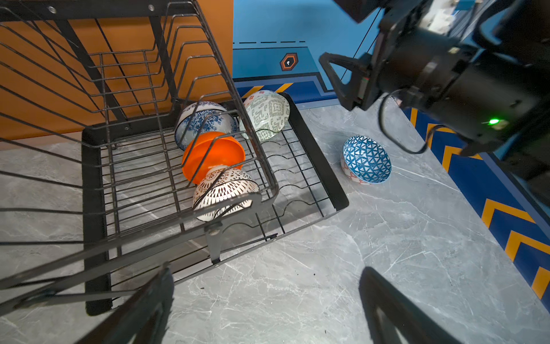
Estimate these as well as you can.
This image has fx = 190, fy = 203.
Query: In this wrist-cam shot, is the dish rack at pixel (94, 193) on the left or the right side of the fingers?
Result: left
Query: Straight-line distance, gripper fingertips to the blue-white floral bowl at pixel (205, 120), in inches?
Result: ~11.2 in
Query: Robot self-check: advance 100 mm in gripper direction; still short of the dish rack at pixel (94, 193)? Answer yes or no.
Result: yes
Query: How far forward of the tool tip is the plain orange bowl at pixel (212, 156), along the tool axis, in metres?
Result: ~0.249 m
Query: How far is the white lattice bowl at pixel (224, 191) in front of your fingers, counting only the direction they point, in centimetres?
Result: ~17.5 cm
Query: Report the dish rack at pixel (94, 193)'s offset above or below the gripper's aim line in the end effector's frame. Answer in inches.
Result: 3.4 in down
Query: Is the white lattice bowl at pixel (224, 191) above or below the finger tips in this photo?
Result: above
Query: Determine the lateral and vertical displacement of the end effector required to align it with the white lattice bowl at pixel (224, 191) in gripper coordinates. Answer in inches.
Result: 2.4 in left, then 2.5 in down
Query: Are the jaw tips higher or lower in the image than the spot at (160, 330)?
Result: higher
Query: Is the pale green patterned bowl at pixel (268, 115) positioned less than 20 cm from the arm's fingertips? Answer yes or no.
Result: no
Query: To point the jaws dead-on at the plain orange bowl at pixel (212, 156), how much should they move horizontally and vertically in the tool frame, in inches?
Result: 3.6 in left, then 1.8 in down
